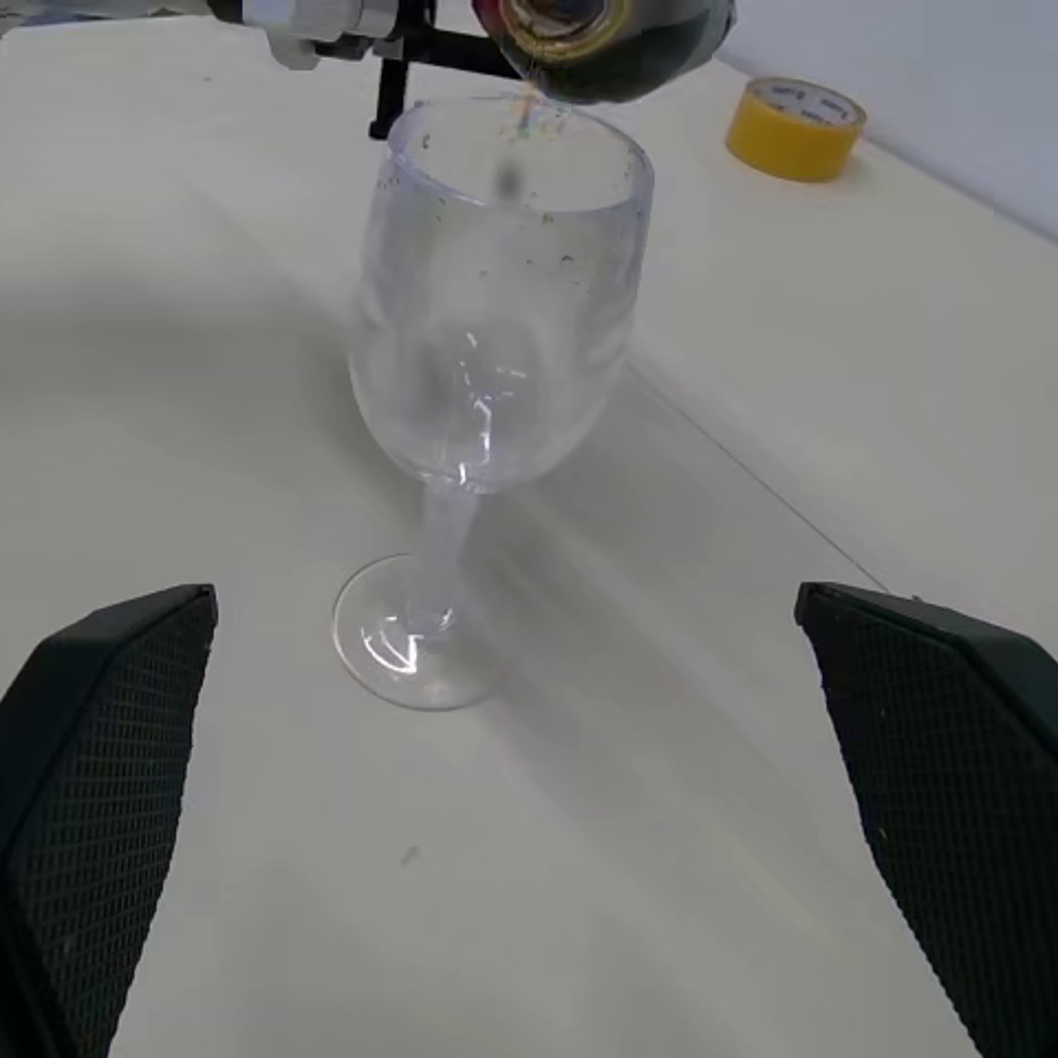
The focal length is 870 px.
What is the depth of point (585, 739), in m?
0.298
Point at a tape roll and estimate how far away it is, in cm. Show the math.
Location: (794, 131)
Endpoints: (740, 108), (848, 150)
Size in pixels = √((848 − 740)² + (150 − 108)²) = 116 px
Actual size ≈ 8.5 cm
Depth = focal length × actual size ÷ size in pixels = 870 × 8.5 ÷ 116 = 63.8 cm
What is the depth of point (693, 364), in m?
0.461
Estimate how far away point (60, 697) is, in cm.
7.0
